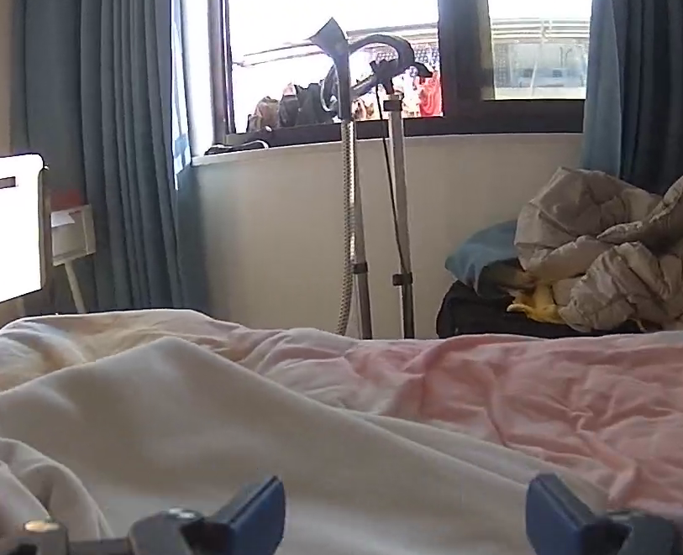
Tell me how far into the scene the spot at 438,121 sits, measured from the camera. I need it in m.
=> about 1.80 meters
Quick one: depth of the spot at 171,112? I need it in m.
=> about 1.82 meters
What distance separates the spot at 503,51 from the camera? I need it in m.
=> about 1.78 meters
